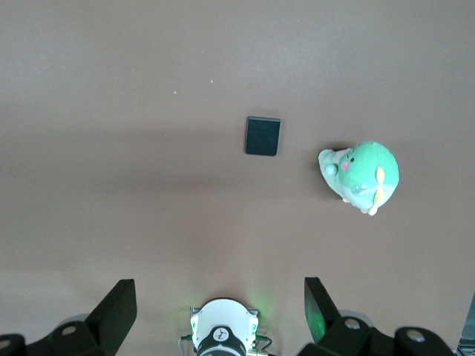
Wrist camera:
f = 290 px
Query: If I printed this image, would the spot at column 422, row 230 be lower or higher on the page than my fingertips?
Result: higher
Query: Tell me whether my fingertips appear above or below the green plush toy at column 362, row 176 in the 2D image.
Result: below
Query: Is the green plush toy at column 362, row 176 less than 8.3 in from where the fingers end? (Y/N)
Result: N
